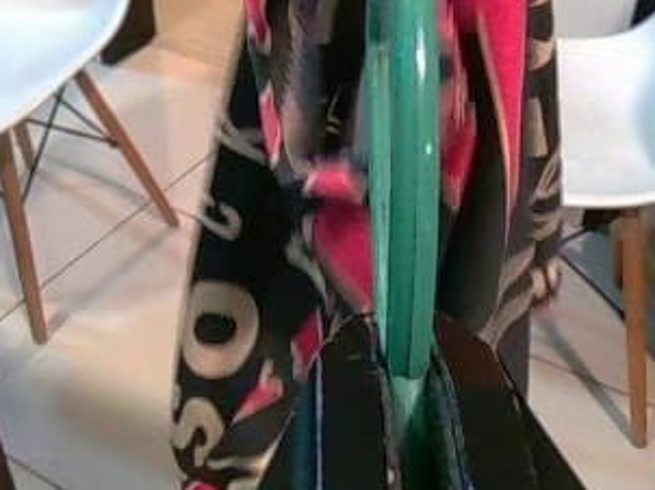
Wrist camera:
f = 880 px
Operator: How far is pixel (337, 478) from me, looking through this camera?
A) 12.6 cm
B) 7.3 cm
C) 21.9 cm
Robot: B
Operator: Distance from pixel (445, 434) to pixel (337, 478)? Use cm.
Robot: 1.2 cm
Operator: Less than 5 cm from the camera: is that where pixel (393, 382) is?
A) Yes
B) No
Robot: B
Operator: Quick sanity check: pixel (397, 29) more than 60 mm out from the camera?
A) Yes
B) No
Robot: A
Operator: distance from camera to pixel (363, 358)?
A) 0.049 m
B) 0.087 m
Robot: B
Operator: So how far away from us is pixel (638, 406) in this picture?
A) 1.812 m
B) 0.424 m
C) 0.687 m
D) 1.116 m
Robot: D
